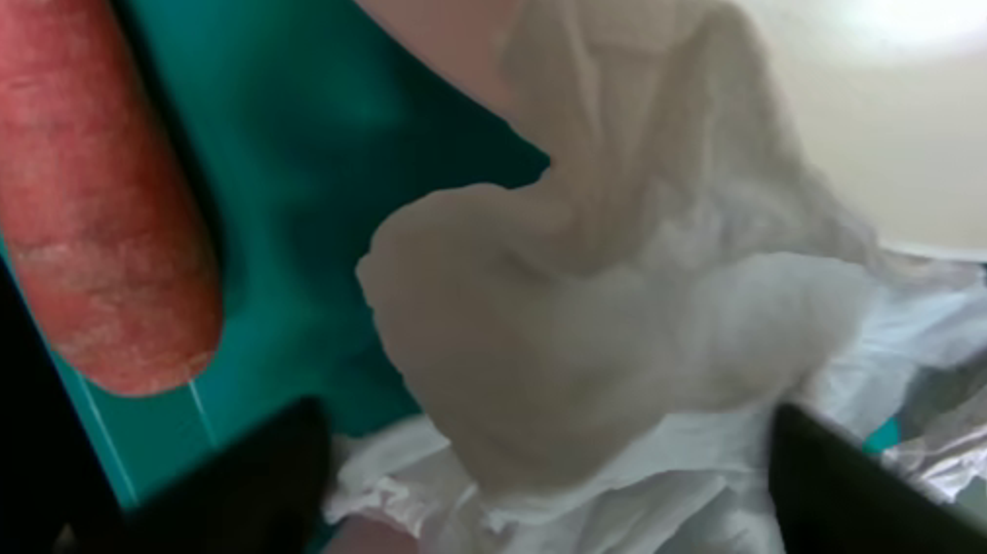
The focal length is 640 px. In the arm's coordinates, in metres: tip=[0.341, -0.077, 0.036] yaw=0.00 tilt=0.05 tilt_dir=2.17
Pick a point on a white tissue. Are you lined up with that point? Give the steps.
White tissue: pixel (631, 299)
Going straight down, the gripper lands at: (545, 429)
Error right in the picture ≈ 0.011 m
Error up in the picture ≈ 0.026 m
Picture right, in the arm's axes = (cos(yaw), sin(yaw)) = (cos(0.00), sin(0.00)) = (1.000, 0.000)
Picture up, in the arm's axes = (-sin(yaw), cos(yaw)) = (0.000, 1.000)
Move = error right × picture right + error up × picture up = 0.011 × (1.000, 0.000) + 0.026 × (0.000, 1.000) = (0.011, 0.026) m
New position = tip + move = (0.341, -0.077) + (0.011, 0.026) = (0.352, -0.051) m
Distance to move = √(0.011² + 0.026²) = 0.028 m
Lined up (within 0.02 m)? 0.028 ≥ 0.02, so no
